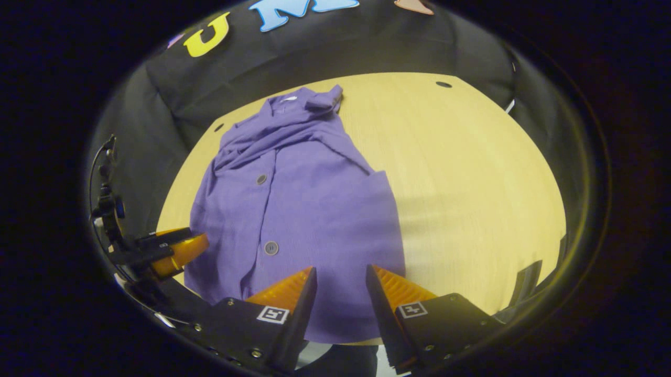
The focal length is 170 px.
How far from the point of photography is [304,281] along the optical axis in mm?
115

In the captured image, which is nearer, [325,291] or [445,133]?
[325,291]

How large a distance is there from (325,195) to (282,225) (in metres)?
0.072

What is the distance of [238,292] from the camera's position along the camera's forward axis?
0.161 m

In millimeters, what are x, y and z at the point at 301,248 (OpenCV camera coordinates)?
(-41, 75, 186)

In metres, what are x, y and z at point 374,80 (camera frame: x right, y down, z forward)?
(0.124, -0.410, 0.417)

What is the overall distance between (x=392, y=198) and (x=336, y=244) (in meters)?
0.088

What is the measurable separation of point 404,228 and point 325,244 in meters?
0.094

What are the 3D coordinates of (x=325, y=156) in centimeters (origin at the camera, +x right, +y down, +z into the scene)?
(-1.7, -6.4, 25.4)

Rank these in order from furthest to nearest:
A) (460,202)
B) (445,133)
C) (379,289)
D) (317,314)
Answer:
(445,133)
(460,202)
(317,314)
(379,289)

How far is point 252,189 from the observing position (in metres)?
0.255

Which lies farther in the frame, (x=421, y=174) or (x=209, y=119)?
(x=209, y=119)

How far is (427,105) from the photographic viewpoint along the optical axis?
29.0 centimetres

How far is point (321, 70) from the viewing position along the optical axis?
47.0 cm

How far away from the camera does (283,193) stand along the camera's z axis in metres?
0.237

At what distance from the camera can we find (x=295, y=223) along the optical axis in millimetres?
206

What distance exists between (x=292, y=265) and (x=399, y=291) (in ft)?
0.423

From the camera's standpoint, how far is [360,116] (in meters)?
0.311

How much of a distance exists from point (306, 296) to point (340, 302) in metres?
0.073

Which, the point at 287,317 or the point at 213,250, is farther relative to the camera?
the point at 213,250

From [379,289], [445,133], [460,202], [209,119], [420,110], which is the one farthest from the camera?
[209,119]

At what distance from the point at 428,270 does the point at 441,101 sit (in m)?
0.405

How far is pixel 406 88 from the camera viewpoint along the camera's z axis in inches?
13.79
